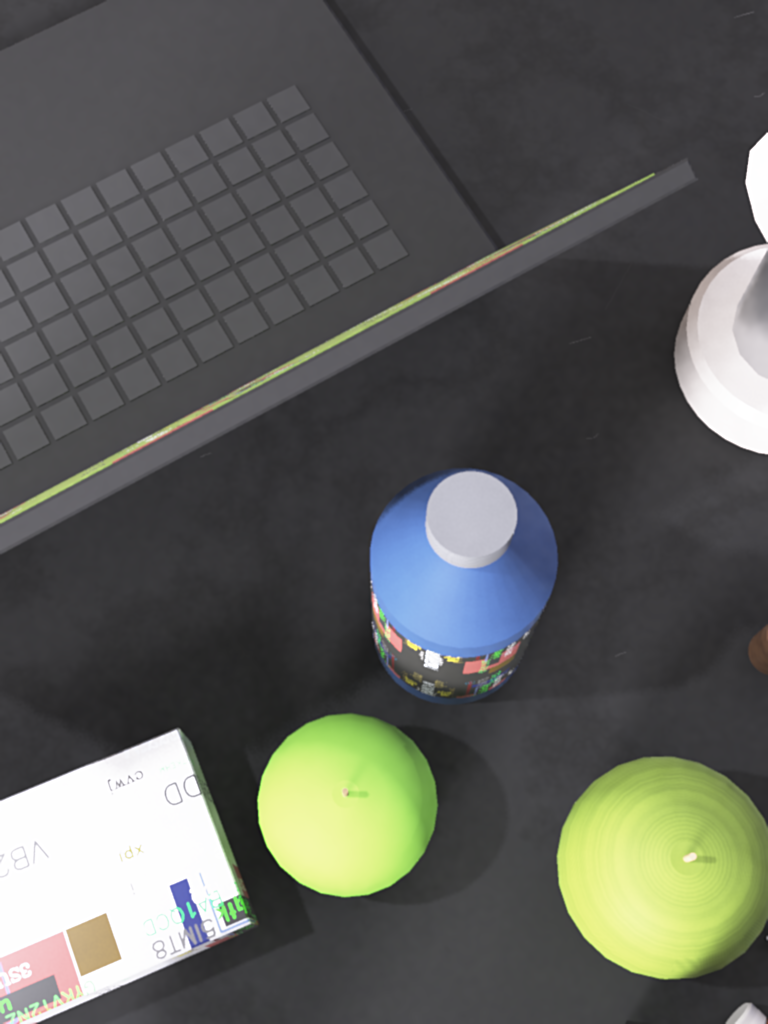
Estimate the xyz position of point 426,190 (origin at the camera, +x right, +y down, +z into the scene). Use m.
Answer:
(0.021, -0.156, 0.655)

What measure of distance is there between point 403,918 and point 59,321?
31.2cm

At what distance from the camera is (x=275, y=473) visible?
62.1 cm

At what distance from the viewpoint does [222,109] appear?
66.9cm

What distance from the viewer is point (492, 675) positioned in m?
0.542

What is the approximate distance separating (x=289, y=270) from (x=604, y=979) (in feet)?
1.136

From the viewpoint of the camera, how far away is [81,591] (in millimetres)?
603

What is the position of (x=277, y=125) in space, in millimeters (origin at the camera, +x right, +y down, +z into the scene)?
(-53, -191, 666)

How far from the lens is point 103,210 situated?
650 millimetres

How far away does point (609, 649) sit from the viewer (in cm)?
59.4

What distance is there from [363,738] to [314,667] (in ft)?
0.249

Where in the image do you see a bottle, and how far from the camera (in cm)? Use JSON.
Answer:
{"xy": [459, 583], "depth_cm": 46.3}

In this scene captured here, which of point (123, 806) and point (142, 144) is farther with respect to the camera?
point (142, 144)

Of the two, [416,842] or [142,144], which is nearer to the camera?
[416,842]

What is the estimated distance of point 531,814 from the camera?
57.2cm

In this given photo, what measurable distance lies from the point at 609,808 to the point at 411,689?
10.8 centimetres

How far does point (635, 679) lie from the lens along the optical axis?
59.0 centimetres

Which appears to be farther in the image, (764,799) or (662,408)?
(662,408)
